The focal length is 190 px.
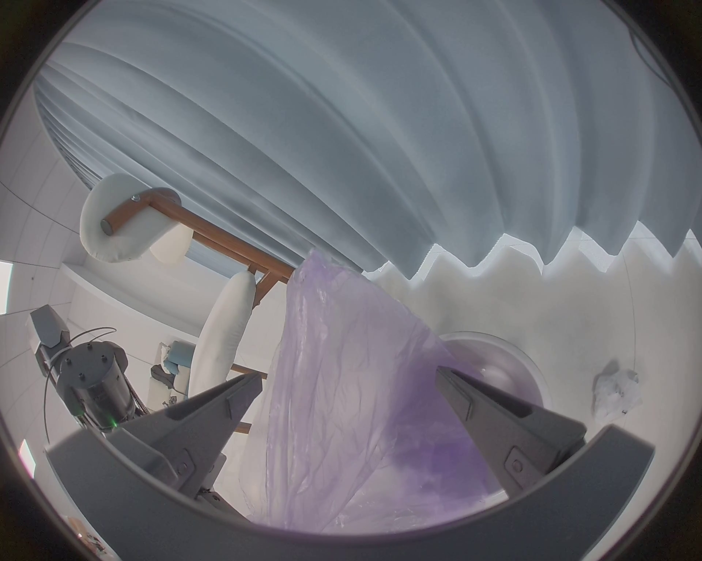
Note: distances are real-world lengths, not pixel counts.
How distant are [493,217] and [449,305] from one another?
0.255 m

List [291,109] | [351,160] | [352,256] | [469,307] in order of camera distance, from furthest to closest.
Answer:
[352,256], [469,307], [351,160], [291,109]

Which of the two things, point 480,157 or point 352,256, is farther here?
point 352,256

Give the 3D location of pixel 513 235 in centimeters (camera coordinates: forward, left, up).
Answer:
(38.4, -41.9, 11.5)

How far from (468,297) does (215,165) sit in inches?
29.59

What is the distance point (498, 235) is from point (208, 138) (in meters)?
0.721

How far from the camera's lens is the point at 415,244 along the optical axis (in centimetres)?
50.3

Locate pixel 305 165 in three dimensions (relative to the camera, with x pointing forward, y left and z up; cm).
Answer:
(30.1, 7.9, 20.5)

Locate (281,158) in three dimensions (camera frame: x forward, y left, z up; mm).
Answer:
(282, 118, 210)

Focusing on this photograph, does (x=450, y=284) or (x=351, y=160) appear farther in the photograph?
(x=450, y=284)

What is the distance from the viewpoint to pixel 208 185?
0.492 m

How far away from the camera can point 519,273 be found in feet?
1.199

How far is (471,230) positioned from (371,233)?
0.226m

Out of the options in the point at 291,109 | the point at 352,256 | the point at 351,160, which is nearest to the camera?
the point at 291,109

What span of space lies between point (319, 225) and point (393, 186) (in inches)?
10.57

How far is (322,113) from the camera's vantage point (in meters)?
0.263

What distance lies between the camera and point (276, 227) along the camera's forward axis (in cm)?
68.5

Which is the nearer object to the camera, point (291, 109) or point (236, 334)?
point (291, 109)

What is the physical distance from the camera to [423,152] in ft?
0.820

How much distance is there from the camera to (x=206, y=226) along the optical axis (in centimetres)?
30.8

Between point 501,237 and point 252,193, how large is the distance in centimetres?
66.7

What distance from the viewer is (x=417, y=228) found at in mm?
466

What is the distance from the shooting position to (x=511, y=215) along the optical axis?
1.122 ft
